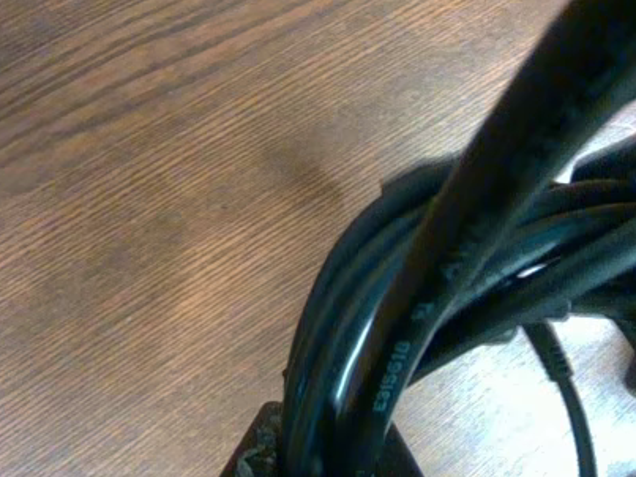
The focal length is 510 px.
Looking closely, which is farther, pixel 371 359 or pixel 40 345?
pixel 40 345

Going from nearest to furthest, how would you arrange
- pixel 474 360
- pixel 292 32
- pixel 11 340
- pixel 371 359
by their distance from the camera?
pixel 371 359, pixel 11 340, pixel 292 32, pixel 474 360

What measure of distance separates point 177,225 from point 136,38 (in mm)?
80

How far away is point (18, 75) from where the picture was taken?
8.16 inches

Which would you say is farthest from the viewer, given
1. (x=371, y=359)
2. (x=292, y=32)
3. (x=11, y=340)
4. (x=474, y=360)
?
(x=474, y=360)

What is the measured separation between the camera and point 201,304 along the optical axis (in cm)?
22.6

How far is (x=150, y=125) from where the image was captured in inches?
8.68

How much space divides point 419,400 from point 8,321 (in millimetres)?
186

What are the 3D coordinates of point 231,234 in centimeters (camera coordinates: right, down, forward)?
(-3.8, -0.2, 22.9)

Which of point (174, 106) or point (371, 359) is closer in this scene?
point (371, 359)

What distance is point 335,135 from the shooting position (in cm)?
24.2

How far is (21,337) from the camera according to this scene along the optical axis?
0.207 metres

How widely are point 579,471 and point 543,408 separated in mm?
46

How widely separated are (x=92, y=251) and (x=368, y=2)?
170 mm

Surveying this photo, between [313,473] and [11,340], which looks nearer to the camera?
[313,473]

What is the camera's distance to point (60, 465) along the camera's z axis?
0.210 meters

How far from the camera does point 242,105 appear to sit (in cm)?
23.0

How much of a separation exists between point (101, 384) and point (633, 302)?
0.200 metres

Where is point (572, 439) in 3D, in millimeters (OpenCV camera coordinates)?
(142, 113, 278)

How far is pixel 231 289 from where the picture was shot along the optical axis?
229mm

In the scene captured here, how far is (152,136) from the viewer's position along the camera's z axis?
0.724 feet

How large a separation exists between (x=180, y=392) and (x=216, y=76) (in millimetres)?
139

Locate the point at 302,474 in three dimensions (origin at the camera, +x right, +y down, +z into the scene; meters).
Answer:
(-0.002, 0.036, 0.077)
